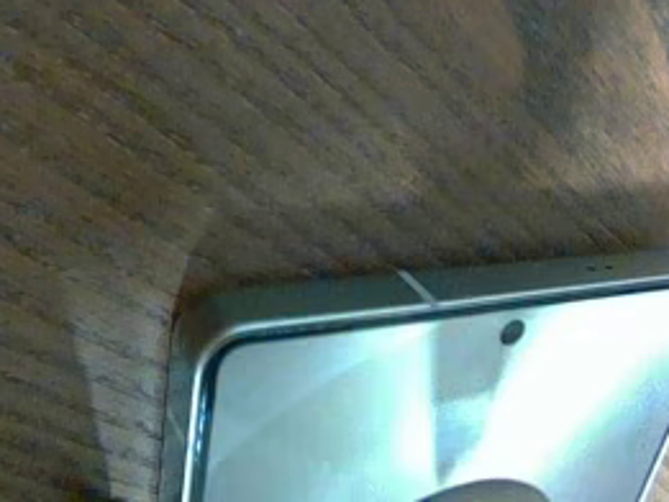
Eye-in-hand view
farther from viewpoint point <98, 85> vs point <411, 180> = point <411, 180>
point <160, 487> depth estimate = 93 millimetres
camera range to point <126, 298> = 84 millimetres
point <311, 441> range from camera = 91 millimetres
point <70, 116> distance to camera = 73 millimetres
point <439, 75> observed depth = 90 millimetres
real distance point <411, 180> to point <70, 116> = 39 millimetres
